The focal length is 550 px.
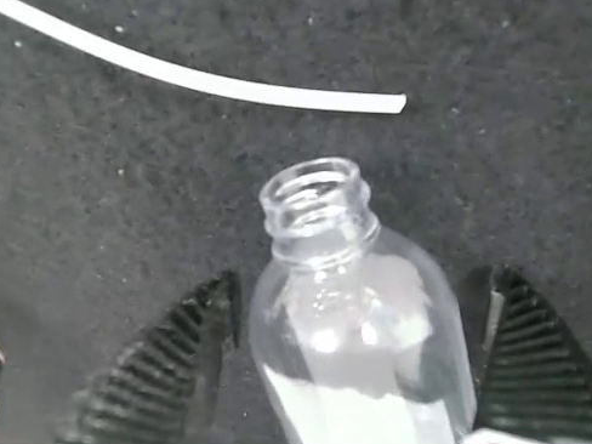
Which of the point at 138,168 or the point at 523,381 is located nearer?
the point at 523,381

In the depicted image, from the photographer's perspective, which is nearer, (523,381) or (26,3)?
(523,381)

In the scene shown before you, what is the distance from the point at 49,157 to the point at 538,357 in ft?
0.372

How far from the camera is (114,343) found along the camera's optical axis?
0.519 feet

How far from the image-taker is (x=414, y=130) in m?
0.115

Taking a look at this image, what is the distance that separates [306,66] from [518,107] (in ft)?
0.142

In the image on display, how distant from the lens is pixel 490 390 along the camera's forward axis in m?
0.092

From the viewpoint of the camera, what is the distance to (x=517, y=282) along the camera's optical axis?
119mm

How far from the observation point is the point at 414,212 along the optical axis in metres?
0.124

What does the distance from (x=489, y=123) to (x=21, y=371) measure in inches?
5.97

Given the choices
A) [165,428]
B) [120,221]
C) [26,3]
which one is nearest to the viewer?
[165,428]

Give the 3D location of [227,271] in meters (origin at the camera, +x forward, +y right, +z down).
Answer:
(0.134, -0.017, 0.012)

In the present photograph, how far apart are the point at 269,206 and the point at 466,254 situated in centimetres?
4.7

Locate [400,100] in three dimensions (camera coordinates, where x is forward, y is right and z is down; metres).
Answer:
(0.111, 0.021, -0.025)

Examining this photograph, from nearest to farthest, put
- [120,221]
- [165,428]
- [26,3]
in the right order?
1. [165,428]
2. [26,3]
3. [120,221]

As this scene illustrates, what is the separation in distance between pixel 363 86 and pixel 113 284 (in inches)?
3.32

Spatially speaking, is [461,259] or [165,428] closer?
[165,428]

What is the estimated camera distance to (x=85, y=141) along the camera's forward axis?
0.419ft

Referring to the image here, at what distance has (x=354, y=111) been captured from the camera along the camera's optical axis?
0.377ft

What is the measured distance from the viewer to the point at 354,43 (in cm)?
10.8

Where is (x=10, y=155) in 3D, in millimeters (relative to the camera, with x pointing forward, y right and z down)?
(132, -68, -16)

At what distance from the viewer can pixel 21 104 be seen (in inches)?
4.94
